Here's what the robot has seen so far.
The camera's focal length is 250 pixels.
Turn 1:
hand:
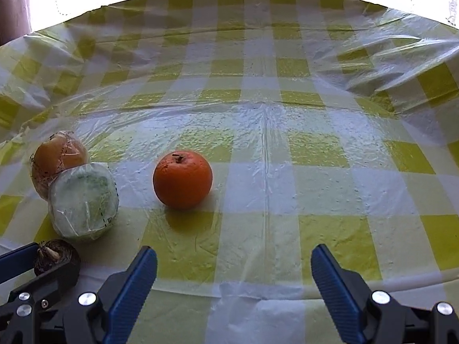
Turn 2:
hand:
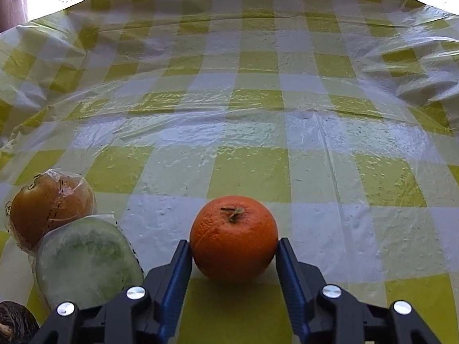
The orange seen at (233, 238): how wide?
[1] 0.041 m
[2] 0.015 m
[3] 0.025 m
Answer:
1
